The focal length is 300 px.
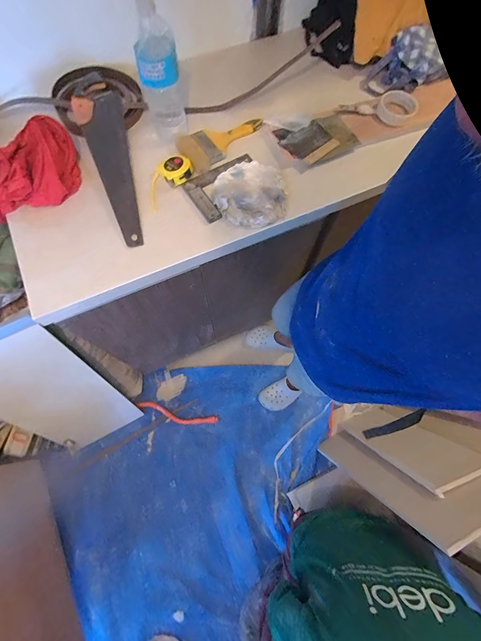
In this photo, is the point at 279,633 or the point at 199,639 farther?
the point at 199,639

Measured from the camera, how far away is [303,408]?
138.7 centimetres

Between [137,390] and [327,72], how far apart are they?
1332mm

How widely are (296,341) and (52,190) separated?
0.616m

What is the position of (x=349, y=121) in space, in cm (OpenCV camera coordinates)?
(28.1, -51.3, 76.8)

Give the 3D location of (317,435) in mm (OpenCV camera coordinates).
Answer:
(345, 515, 1333)

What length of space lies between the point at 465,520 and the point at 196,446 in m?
0.947

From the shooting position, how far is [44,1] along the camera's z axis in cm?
70.4

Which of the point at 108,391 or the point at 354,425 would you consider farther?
the point at 354,425

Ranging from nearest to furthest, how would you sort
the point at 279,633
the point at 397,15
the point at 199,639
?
the point at 279,633, the point at 397,15, the point at 199,639

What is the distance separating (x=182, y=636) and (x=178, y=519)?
40.4 cm

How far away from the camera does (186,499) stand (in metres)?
1.242

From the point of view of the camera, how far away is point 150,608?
3.771 feet

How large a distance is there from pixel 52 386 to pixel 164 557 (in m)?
0.820

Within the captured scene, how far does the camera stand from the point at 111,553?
119.7cm

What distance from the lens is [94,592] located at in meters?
1.154

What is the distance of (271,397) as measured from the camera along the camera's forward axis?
1359 millimetres

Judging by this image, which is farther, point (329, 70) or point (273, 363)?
point (273, 363)

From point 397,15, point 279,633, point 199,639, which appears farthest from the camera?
point 199,639

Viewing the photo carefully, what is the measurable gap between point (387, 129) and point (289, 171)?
292 mm

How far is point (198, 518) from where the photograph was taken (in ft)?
4.058

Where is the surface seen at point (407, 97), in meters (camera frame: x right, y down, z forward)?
(0.434, -0.577, 0.772)

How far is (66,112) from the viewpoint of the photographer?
76.5cm
